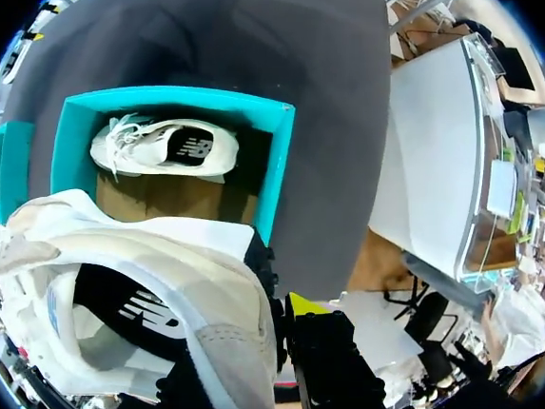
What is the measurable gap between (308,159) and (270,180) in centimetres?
14.4

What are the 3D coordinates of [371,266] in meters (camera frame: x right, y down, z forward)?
(0.728, 0.447, 1.299)

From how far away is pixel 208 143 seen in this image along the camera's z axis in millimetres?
288

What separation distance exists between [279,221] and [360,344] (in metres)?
0.835

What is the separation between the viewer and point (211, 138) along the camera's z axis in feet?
0.943

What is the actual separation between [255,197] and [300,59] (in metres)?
0.296

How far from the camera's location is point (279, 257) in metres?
0.387

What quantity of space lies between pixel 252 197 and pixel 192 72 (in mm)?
276

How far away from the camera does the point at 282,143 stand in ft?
0.710

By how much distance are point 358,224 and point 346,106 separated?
250 mm

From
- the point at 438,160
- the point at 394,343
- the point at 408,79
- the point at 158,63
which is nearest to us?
the point at 158,63

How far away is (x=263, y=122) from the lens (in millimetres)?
277

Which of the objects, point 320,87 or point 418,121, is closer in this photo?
point 320,87

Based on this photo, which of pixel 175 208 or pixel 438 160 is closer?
pixel 175 208

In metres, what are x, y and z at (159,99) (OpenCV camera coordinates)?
(-0.155, -0.148, 0.218)

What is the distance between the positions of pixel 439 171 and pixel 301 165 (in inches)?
28.55

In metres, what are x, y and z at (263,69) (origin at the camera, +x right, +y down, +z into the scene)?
(-0.016, -0.259, 0.324)

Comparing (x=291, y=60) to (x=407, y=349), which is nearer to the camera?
(x=291, y=60)

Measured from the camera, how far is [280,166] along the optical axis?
0.715 feet

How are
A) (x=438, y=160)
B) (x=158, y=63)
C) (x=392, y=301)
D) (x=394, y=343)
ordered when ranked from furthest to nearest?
(x=392, y=301), (x=394, y=343), (x=438, y=160), (x=158, y=63)

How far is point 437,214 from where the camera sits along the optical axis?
63.1 centimetres

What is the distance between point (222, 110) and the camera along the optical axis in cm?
25.5

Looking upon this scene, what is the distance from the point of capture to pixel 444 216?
0.595 meters
